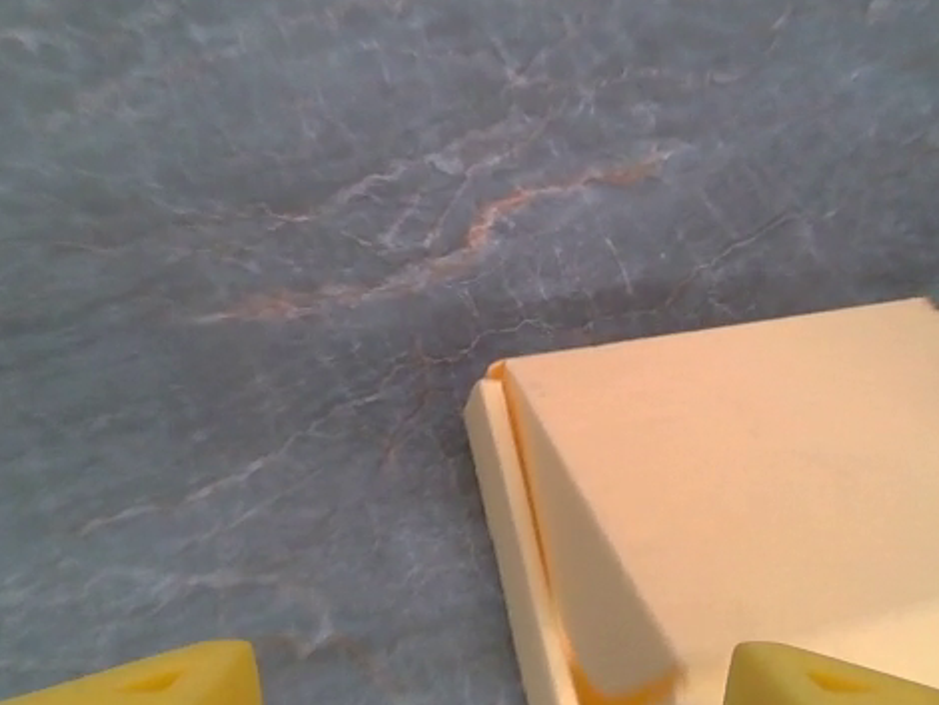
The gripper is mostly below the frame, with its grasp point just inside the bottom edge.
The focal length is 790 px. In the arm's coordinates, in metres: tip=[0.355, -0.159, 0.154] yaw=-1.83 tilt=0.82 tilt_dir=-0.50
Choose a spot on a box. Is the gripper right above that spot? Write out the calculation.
Box: at (812, 486)
Going straight down, the gripper lands at: (379, 669)
Gap right in the picture ≈ 0.090 m
Gap up in the picture ≈ 0.039 m
Picture right, in the arm's axes = (cos(yaw), sin(yaw)) = (cos(-1.83), sin(-1.83)) = (-0.256, -0.967)
Picture up, in the arm's axes = (-sin(yaw), cos(yaw)) = (0.967, -0.256)
Move = gap right · picture right + gap up · picture up = 0.090 · (-0.256, -0.967) + 0.039 · (0.967, -0.256) = (0.015, -0.097) m
New position = tip + move = (0.355, -0.159) + (0.015, -0.097) = (0.370, -0.256) m
Length of the move = √(0.015² + (-0.097)²) = 0.098 m
Lined up (within 0.02 m)? 0.098 ≥ 0.02, so no
